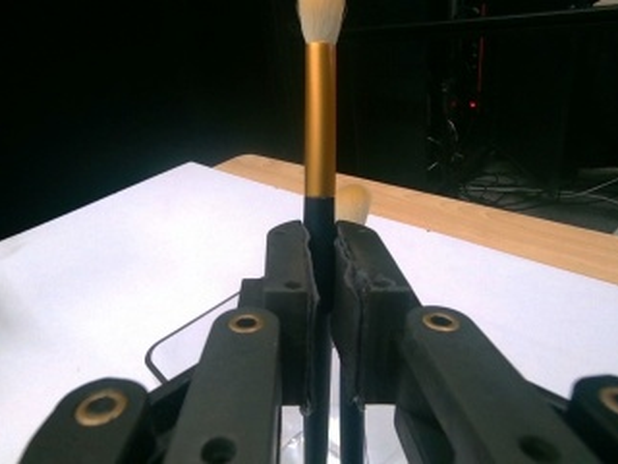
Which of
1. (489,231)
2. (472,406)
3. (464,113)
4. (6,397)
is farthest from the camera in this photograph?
(464,113)

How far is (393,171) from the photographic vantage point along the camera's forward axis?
1.620 meters

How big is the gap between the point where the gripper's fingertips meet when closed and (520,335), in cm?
20.5

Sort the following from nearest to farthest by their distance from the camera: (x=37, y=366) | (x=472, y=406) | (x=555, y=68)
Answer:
(x=472, y=406), (x=37, y=366), (x=555, y=68)

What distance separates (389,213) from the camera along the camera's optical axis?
447 mm

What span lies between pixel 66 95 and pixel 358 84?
948 mm

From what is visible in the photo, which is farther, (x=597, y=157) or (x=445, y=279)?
(x=597, y=157)

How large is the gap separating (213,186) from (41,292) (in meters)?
0.235

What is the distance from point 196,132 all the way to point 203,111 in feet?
0.226

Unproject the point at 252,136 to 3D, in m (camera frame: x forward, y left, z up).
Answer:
(1.403, 0.193, 0.321)

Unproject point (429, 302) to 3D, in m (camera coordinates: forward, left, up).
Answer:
(0.298, -0.083, -0.049)

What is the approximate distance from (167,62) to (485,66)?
134.6cm

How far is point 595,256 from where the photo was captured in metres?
0.345

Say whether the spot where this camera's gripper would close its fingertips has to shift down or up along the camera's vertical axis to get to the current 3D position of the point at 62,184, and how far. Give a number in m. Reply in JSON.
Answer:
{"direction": "up", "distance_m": 0.123}

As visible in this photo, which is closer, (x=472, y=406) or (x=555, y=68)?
(x=472, y=406)

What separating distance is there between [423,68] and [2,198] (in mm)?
1266

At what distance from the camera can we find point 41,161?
95.2 centimetres

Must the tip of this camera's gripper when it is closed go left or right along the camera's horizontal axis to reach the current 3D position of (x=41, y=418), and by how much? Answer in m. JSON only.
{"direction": "left", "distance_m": 0.165}

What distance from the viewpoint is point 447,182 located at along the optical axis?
1.745m

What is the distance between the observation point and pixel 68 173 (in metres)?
1.002

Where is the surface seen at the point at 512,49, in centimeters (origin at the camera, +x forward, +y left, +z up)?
(164.2, -77.5, 69.7)

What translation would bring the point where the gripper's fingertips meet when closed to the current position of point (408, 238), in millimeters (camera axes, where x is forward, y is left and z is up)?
(259, -84, 1)

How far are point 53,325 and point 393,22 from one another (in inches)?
53.74

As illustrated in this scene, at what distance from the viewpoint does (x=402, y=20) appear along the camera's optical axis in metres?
1.351

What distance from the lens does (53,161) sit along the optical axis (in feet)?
3.183

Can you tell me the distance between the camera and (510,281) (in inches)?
12.07

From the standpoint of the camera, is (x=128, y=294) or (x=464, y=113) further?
(x=464, y=113)
